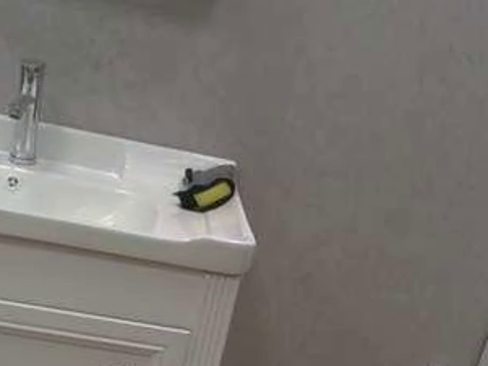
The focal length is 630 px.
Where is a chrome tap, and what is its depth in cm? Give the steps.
Location: (25, 107)
Endpoints: (19, 164), (29, 61)
Span in pixels = sqrt((29 - 19)**2 + (164 - 61)**2) = 103 px
Real span ~ 19.2 cm
Distance from the camera = focal length * real span / span in pixels = 630 * 19.2 / 103 = 117.4 cm
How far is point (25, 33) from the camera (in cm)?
119.1
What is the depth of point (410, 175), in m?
1.352
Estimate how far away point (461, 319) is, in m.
1.469
